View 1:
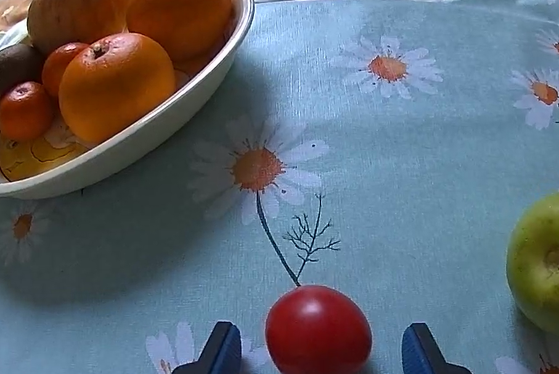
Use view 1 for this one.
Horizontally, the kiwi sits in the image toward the left.
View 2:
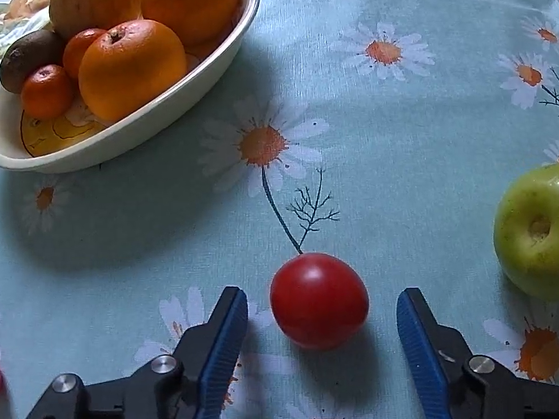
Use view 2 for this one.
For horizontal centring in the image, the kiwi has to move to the right.
